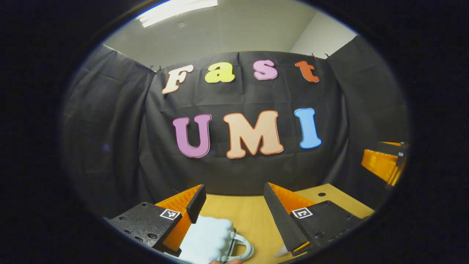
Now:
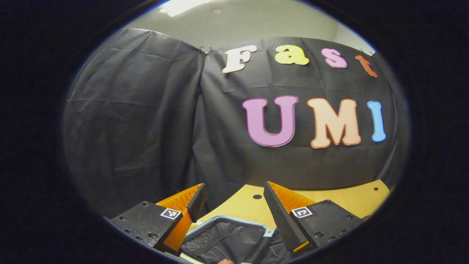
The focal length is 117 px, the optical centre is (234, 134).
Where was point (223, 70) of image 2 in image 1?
[162, 91]
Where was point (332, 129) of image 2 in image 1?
[246, 141]
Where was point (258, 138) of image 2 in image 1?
[185, 151]
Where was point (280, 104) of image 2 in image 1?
[198, 122]
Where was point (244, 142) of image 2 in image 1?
[176, 154]
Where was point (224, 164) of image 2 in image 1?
[163, 174]
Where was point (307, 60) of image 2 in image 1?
[233, 77]
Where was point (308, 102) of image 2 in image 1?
[224, 117]
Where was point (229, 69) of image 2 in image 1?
[167, 90]
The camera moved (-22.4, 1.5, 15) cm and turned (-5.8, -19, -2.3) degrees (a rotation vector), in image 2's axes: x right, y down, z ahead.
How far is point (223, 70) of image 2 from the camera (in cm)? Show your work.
Same point in image 1: (162, 91)
Lens distortion: too large to triangulate
Depth by eye ≈ 78.3 cm
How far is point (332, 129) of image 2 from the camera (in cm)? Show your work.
Same point in image 1: (246, 141)
Lens distortion: too large to triangulate
Depth by eye ≈ 47.8 cm
